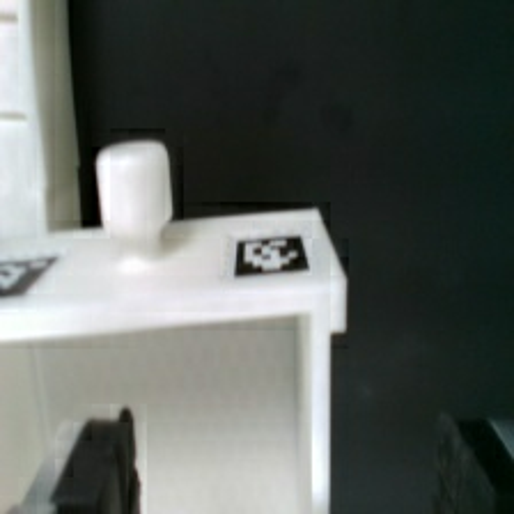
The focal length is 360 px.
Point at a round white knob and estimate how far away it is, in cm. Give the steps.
Location: (134, 189)
Edges: (99, 201), (169, 197)
Size in the image = √((169 - 99)² + (201 - 197)²) = 70 px
True size ≈ 1.9 cm
Depth = focal length × true size / size in the image = 360 × 1.9 / 70 = 9.8 cm
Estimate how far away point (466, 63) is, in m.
0.162
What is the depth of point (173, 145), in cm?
16.8
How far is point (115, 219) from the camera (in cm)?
9.9
